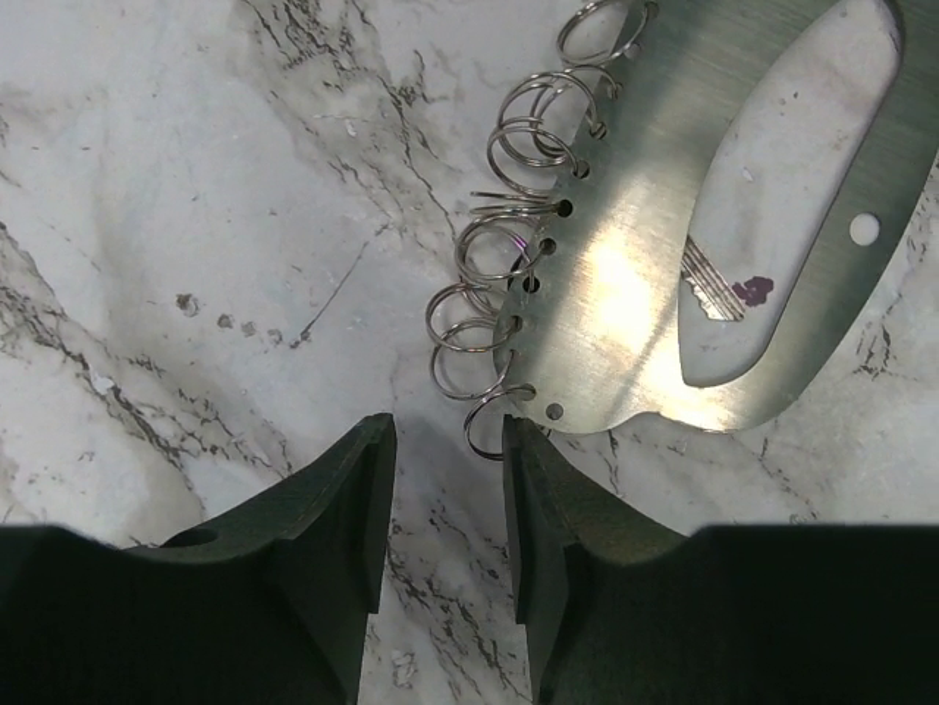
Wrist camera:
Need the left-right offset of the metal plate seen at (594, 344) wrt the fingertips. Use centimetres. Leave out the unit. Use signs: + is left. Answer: -3.8
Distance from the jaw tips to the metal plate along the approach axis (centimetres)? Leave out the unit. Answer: 1.6
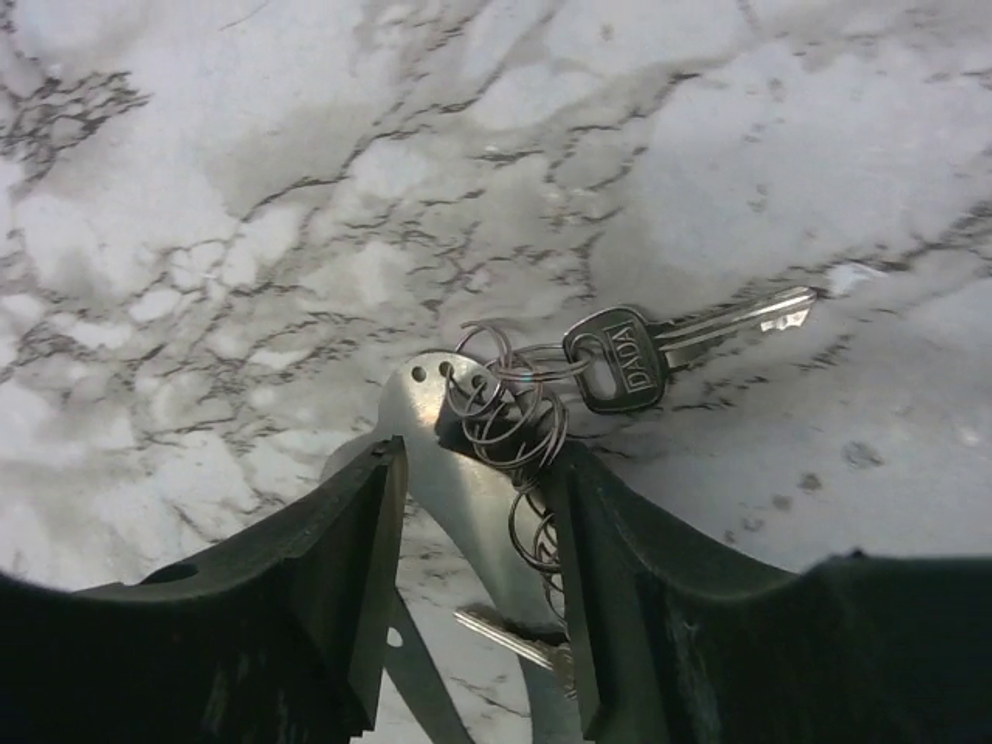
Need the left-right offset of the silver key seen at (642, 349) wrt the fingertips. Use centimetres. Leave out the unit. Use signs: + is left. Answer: -3.8
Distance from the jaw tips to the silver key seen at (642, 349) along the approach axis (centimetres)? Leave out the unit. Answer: 1.2
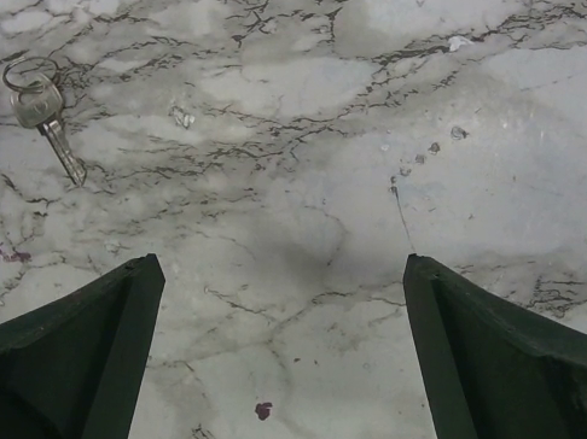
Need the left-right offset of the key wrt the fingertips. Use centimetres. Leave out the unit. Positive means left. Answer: +11.4
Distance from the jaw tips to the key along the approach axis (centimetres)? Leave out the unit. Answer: 9.4
